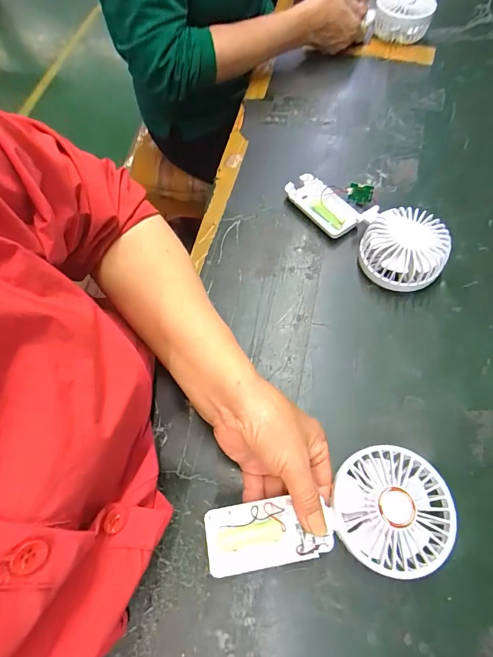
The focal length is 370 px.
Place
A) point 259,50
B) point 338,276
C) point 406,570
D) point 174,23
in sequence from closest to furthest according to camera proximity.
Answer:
point 406,570
point 338,276
point 174,23
point 259,50

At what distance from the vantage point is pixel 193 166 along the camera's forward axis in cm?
73.6

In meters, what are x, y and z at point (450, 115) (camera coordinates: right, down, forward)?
(0.282, -0.294, 0.507)

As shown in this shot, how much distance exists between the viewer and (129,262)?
28.9 cm

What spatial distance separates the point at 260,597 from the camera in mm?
287

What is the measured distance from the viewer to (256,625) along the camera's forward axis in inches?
10.98

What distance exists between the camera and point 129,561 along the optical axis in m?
0.234

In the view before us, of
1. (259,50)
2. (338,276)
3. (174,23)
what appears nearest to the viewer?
(338,276)

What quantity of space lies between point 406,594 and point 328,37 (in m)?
0.666

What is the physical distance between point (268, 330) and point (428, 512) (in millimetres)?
206

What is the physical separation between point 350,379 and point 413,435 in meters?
0.073

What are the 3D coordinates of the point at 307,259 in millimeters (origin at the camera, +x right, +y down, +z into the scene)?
(69, -78, 417)

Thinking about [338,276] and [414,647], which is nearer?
[414,647]

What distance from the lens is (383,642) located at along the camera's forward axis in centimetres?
27.1

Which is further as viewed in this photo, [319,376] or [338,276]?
[338,276]

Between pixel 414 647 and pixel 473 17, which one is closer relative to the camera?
pixel 414 647

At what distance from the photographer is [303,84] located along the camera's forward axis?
0.546 meters

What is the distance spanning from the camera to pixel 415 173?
463 mm

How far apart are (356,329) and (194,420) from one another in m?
0.186

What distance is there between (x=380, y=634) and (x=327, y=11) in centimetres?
69.3

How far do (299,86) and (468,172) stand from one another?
0.268m

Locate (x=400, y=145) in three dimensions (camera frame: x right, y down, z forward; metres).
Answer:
(0.202, -0.242, 0.484)

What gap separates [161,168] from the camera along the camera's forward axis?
786 millimetres
